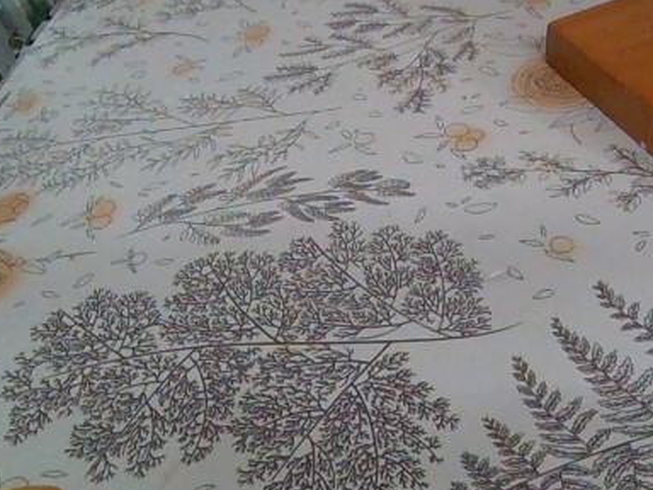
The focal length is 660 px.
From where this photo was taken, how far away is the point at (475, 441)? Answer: 0.171 m
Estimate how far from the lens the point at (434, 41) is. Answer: 0.309 m
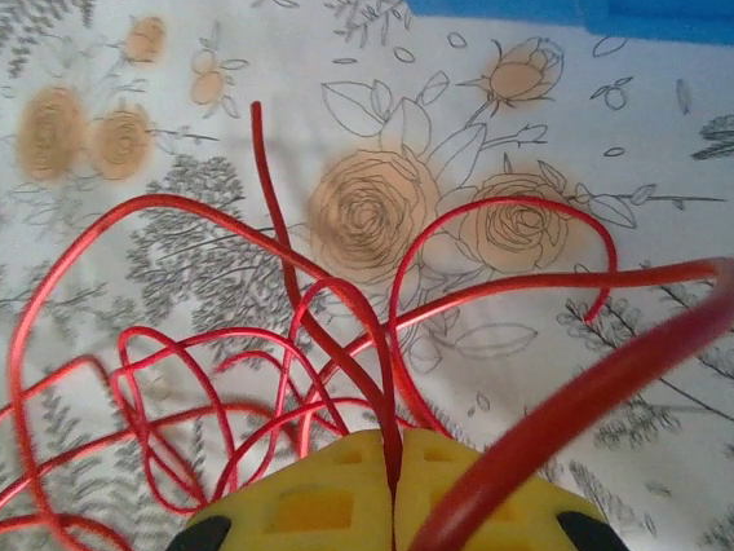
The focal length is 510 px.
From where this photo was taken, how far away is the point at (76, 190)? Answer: 0.195 m
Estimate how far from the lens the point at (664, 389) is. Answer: 0.111 m
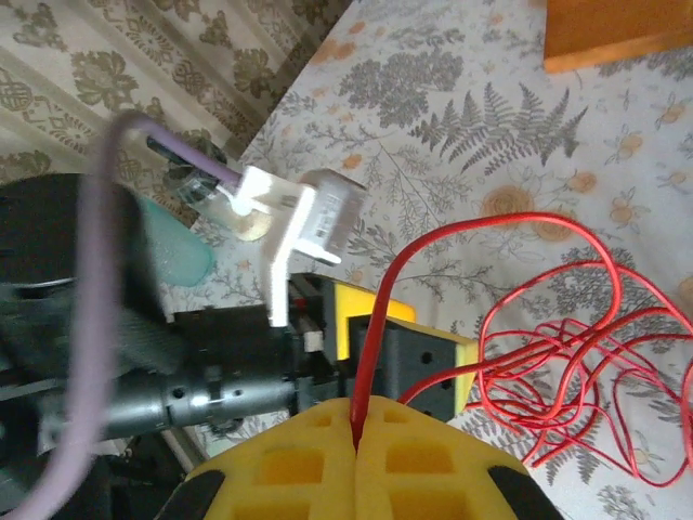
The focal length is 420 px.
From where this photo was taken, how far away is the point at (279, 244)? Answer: 0.189 m
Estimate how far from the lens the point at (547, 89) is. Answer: 0.366 m
